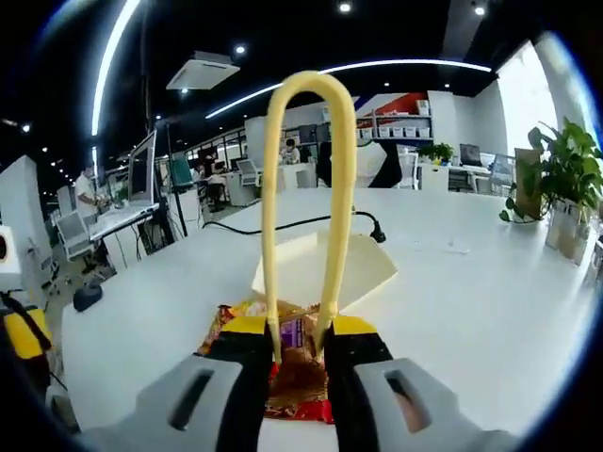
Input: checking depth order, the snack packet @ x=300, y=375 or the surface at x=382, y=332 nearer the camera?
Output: The snack packet @ x=300, y=375.
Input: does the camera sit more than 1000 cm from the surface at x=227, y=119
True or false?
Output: False.
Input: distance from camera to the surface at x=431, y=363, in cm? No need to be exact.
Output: 12 cm.
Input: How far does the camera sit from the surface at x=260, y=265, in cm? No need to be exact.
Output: 30 cm.
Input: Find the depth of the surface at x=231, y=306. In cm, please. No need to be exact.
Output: 23 cm.
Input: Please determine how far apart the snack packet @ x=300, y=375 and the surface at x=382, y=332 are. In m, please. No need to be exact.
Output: 0.14 m.
